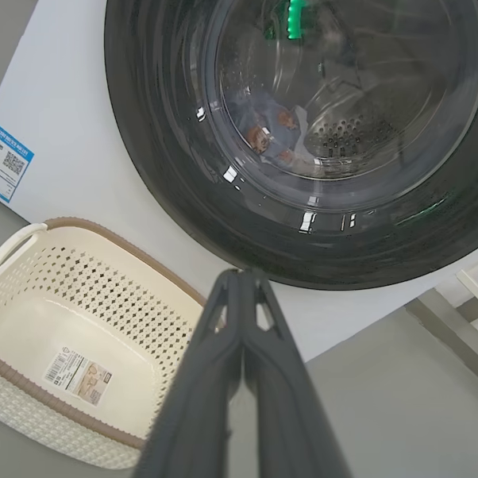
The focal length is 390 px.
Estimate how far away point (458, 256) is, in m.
0.434
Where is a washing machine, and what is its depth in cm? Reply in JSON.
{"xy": [375, 127], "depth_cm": 47.8}
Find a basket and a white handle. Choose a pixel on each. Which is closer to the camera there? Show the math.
Basket: at (82, 314), depth ≈ 55.4 cm
White handle: at (32, 229), depth ≈ 42.7 cm
Comparison: 42.7 < 55.4
Answer: white handle
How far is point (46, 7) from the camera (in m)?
0.412
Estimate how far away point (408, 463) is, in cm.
86.1
